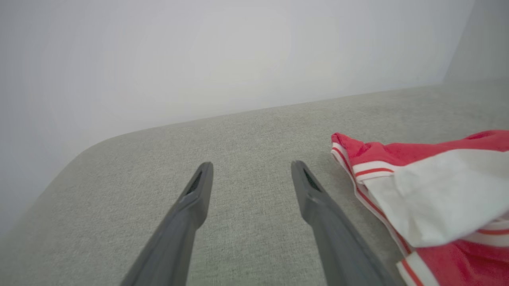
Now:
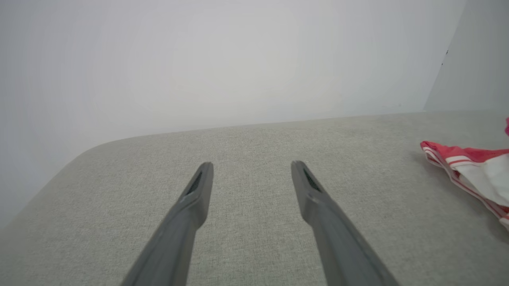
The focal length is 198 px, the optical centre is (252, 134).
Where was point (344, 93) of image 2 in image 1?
[357, 68]
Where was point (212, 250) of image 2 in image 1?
[231, 258]
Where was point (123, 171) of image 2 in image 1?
[123, 169]
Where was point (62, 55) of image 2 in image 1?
[48, 48]
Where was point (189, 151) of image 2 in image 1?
[194, 143]
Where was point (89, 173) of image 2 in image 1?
[88, 174]
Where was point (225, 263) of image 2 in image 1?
[248, 273]
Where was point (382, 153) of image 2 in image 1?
[415, 131]
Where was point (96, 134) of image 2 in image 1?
[95, 132]
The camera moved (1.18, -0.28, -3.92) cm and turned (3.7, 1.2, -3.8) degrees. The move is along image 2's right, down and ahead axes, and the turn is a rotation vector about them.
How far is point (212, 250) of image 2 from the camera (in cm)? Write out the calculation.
In image 1: (231, 258)
Lens distortion: small
Corrected for the turn = (231, 258) rotated by (-3.7, -1.2, 3.8) degrees = (217, 275)
Parallax in y = 275 - 250 = 25 px
Pixels from centre = 275 - 134 = 141 px
Depth = (focal length · move down - pixels from centre · move ahead) / parallax = (198 · (-0.28) - 141 · (-3.92)) / 25 = (-55.44 - (-552.72)) / 25 = 497.28 / 25 = 19.9 cm
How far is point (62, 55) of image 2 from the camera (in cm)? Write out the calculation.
In image 1: (48, 48)
Lens distortion: too large to triangulate
Depth ≈ 45.7 cm
